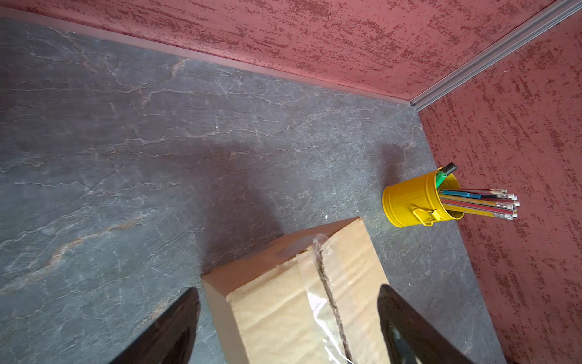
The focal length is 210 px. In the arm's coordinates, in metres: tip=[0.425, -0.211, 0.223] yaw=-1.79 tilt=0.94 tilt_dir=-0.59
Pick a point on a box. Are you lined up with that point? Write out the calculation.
Box: pixel (292, 298)
Going straight down, the gripper lands at: (255, 290)
Gap right in the picture ≈ 0.027 m
Gap up in the picture ≈ -0.005 m
Picture right, in the arm's axes = (cos(yaw), sin(yaw)) = (cos(-1.79), sin(-1.79)) = (-0.217, -0.976)
Picture up, in the arm's axes = (-sin(yaw), cos(yaw)) = (0.976, -0.217)
Move = gap right × picture right + gap up × picture up = 0.027 × (-0.217, -0.976) + (-0.005) × (0.976, -0.217) = (-0.011, -0.025) m
Goal = tip + move = (0.425, -0.211) + (-0.011, -0.025) = (0.414, -0.236) m
Length of the move = √((-0.011)² + (-0.025)²) = 0.027 m
Lined up (within 0.02 m)? 0.027 ≥ 0.02, so no
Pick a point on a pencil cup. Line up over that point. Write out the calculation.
Pencil cup: pixel (411, 201)
Going straight down, the gripper lands at: (255, 290)
Gap right in the picture ≈ 0.342 m
Gap up in the picture ≈ 0.124 m
Picture right, in the arm's axes = (cos(yaw), sin(yaw)) = (cos(-1.79), sin(-1.79)) = (-0.217, -0.976)
Picture up, in the arm's axes = (-sin(yaw), cos(yaw)) = (0.976, -0.217)
Move = gap right × picture right + gap up × picture up = 0.342 × (-0.217, -0.976) + 0.124 × (0.976, -0.217) = (0.047, -0.361) m
Goal = tip + move = (0.425, -0.211) + (0.047, -0.361) = (0.472, -0.572) m
Length of the move = √(0.047² + (-0.361)²) = 0.364 m
Lined up before the move (within 0.02 m)? 0.364 ≥ 0.02, so no
